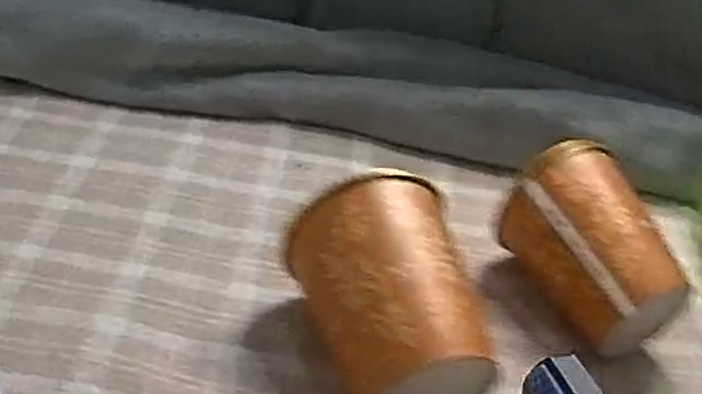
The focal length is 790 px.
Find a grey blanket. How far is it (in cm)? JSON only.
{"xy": [413, 93], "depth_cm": 45.2}
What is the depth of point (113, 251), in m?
0.346
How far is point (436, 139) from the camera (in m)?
0.452
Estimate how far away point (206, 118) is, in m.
0.457
